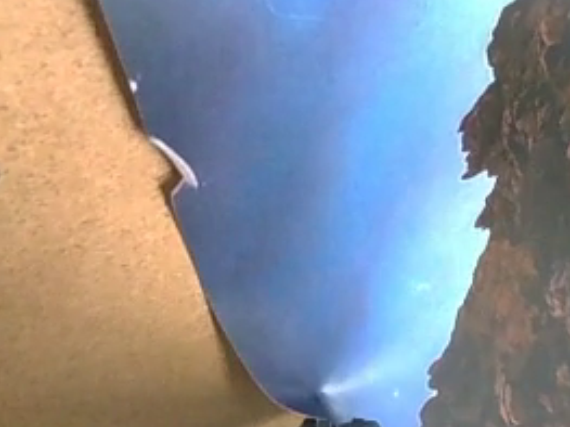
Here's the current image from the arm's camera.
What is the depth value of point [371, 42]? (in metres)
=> 0.113
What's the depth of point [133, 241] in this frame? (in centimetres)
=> 10.7
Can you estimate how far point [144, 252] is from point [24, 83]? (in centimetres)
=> 2.9
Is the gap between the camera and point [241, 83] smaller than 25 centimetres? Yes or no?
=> Yes
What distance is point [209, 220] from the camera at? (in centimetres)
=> 11.3
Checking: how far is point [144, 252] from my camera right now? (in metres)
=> 0.109
